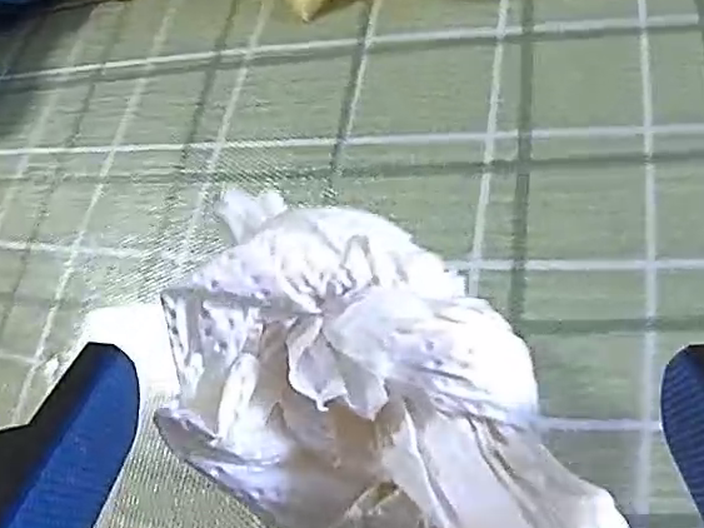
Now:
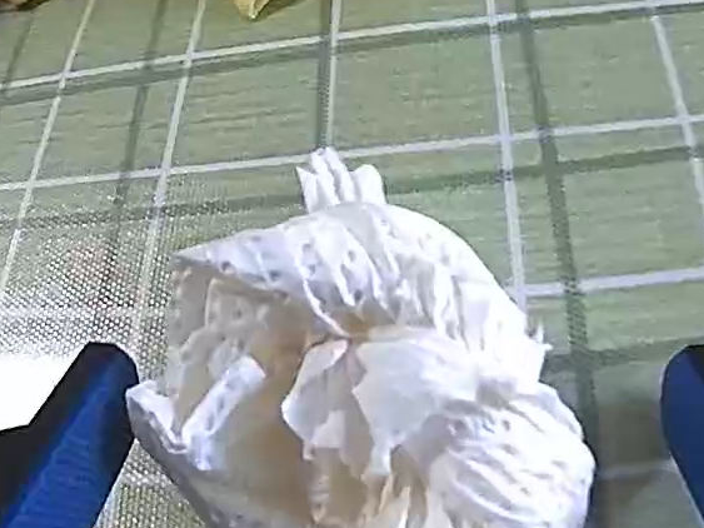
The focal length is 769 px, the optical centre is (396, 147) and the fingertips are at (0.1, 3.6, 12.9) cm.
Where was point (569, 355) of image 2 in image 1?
[511, 323]
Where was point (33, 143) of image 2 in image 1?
[118, 115]
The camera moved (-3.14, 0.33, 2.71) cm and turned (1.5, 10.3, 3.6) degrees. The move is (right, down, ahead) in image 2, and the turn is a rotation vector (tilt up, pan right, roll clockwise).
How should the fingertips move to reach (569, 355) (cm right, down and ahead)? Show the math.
In image 1: (511, 323)
Lens distortion: small
With the camera's turn undone = (511, 323) rotated by (-1.5, -10.3, -3.6) degrees = (384, 339)
Disparity in x = 384 - 569 = -185 px
Pixels from centre = 384 - 396 = -12 px
Depth = (focal length * move right - pixels from centre * move ahead) / disparity = (769 * (-3.14) - (-12) * 2.71) / (-185) = (-2414.66 - (-32.52)) / (-185) = -2382.14 / (-185) = 12.9 cm
Right of the camera ~ 3.0 cm
Down from the camera ~ 3.7 cm
From the fingertips = (right, down, depth) - fingertips = (3.0, 3.7, 12.9) - (0.1, 3.6, 12.9) = (2.9, 0.1, 0.0) cm
Would the fingertips close on that exact spot? maybe
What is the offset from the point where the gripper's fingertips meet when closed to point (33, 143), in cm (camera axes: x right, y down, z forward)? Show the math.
In image 1: (118, 115)
Lens distortion: too large to triangulate
Depth by eye ~ 17.2 cm
Right of the camera ~ -8.8 cm
Down from the camera ~ -0.1 cm
From the fingertips = (right, down, depth) - fingertips = (-8.8, -0.1, 17.2) - (0.1, 3.6, 12.9) = (-8.9, -3.7, 4.3) cm
Would the fingertips close on that exact spot? no
